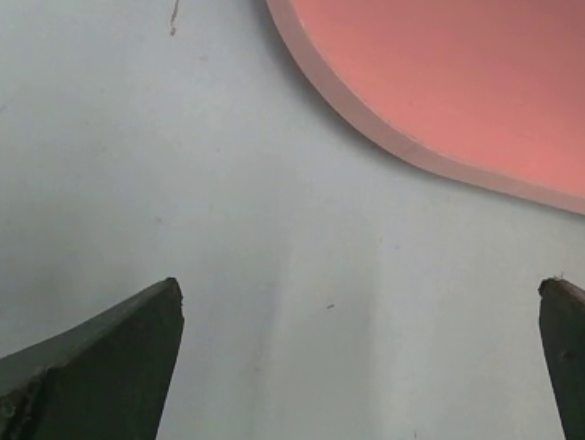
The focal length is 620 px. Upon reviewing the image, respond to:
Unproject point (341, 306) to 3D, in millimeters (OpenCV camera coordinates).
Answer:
(18, 31, 220)

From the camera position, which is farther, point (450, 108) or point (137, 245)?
point (450, 108)

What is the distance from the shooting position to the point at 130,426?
12.1 cm

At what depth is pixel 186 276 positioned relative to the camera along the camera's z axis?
20.3 cm

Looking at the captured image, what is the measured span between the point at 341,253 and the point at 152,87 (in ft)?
0.287

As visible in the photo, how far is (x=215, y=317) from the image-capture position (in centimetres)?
20.2

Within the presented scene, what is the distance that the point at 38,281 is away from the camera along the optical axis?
7.37 inches

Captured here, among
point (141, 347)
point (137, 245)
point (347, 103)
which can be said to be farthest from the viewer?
point (347, 103)

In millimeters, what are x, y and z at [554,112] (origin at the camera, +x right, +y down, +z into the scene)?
(110, -45, 249)

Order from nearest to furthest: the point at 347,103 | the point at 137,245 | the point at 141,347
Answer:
1. the point at 141,347
2. the point at 137,245
3. the point at 347,103

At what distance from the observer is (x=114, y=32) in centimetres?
21.7

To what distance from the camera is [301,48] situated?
0.221 meters

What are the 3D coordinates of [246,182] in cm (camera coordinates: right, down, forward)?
(-1.6, -1.3, 22.0)

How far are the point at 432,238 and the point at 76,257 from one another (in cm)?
13.0

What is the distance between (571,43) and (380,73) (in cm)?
10.7

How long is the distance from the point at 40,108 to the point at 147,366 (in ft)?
0.352

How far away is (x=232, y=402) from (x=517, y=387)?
11.6 cm

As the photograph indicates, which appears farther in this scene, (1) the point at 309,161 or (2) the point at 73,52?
(1) the point at 309,161

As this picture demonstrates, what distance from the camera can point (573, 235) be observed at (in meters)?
0.271

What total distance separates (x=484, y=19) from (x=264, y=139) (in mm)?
107

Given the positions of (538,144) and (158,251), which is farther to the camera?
(538,144)

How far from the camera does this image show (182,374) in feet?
0.636

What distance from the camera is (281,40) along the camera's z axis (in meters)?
0.242
